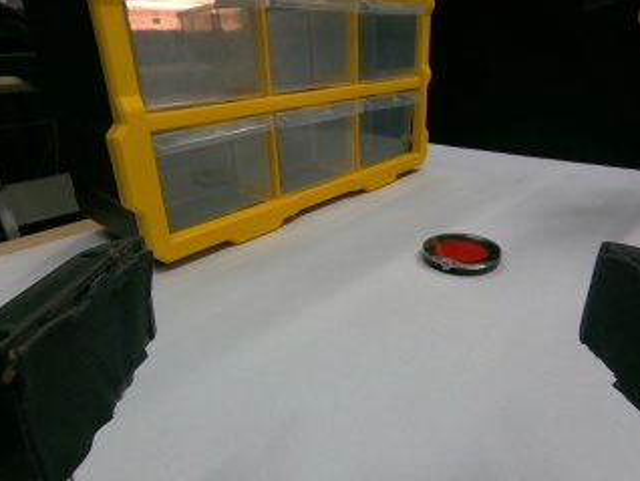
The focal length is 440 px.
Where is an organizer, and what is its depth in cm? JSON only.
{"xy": [268, 87], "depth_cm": 38.4}
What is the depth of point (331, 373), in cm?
23.4
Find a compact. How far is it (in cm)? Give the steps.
Location: (457, 254)
Edges: (423, 254), (500, 254)
Apparent span = 500 - 423 = 77 px
Actual span: about 5.9 cm
Depth = focal length * actual span / apparent span = 440 * 5.9 / 77 = 33.7 cm
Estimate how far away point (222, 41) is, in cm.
34.5
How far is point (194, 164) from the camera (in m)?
0.35
